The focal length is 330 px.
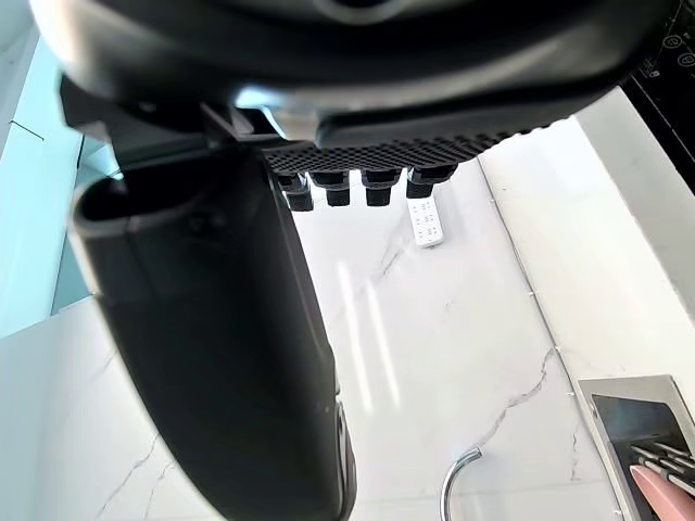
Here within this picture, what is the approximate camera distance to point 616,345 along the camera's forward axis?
36.4 cm

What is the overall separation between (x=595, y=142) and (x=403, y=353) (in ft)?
2.087

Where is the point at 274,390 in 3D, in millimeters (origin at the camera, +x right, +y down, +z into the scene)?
(-14, 22, 58)

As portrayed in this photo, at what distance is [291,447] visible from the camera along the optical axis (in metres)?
0.062

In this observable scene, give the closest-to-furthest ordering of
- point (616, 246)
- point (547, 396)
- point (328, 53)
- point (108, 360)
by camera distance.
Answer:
point (328, 53) < point (616, 246) < point (547, 396) < point (108, 360)

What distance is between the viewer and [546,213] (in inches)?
17.67

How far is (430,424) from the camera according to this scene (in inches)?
28.70

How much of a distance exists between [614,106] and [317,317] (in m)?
0.306

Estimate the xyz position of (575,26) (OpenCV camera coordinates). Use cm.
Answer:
(3.0, -3.3, 4.4)

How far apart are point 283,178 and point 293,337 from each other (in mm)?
69

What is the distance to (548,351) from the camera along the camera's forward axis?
691 millimetres

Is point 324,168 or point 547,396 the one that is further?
point 547,396

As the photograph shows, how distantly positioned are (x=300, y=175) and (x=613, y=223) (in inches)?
11.04

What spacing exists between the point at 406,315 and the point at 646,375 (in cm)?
54.8

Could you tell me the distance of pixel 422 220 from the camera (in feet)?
2.895

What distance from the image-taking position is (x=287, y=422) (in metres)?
0.060

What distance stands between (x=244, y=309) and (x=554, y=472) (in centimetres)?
79.5

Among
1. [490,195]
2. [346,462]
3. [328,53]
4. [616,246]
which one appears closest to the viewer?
[328,53]

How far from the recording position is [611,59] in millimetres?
49

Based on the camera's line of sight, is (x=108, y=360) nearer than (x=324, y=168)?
No

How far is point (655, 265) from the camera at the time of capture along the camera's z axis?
0.228 meters

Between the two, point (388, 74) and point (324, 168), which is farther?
point (324, 168)

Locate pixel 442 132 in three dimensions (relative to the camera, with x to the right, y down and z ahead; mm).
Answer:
(17, -26, 65)
